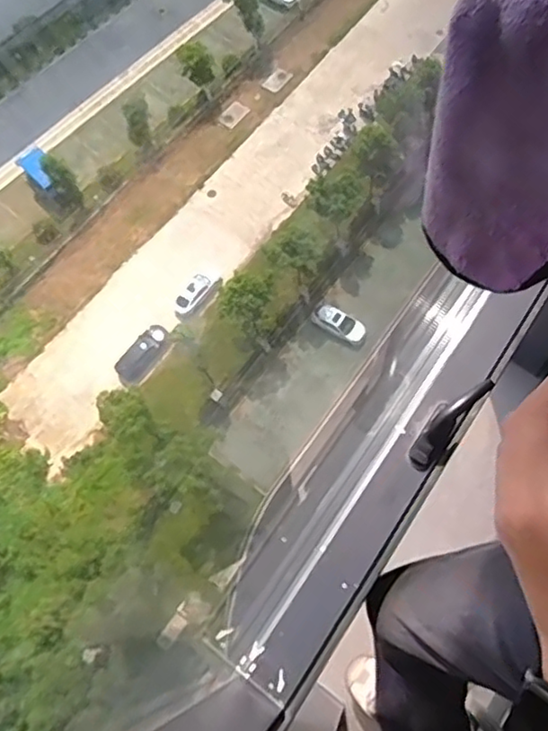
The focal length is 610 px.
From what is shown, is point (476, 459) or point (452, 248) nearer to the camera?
point (452, 248)

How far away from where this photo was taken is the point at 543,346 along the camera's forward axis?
1463 millimetres

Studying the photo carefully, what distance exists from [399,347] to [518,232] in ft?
1.86

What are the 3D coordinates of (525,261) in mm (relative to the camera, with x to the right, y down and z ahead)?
(120, -49, 271)

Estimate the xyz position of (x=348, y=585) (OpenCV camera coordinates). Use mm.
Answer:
(96, 257, 755)

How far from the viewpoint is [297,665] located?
0.75 meters

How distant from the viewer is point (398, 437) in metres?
0.80

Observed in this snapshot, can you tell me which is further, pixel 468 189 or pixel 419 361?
pixel 419 361

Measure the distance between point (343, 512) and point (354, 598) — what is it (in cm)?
9.8

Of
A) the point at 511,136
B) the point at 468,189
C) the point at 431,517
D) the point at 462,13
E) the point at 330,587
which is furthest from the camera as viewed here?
the point at 431,517

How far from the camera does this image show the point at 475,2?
7.42 inches

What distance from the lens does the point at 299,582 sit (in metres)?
0.78

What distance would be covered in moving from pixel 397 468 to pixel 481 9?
664mm

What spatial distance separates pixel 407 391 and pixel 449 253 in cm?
53.7

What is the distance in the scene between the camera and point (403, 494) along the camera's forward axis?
0.79m

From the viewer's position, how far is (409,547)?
4.510 feet

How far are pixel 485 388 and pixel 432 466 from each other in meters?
0.12

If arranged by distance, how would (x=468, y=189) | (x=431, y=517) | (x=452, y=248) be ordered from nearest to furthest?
(x=468, y=189) < (x=452, y=248) < (x=431, y=517)

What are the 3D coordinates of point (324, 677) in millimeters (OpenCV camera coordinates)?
(117, 612, 1296)

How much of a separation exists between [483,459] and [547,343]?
0.34 m

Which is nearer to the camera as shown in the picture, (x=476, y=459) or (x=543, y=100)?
(x=543, y=100)

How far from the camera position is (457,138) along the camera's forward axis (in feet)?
0.75

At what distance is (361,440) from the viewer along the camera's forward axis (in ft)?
2.74
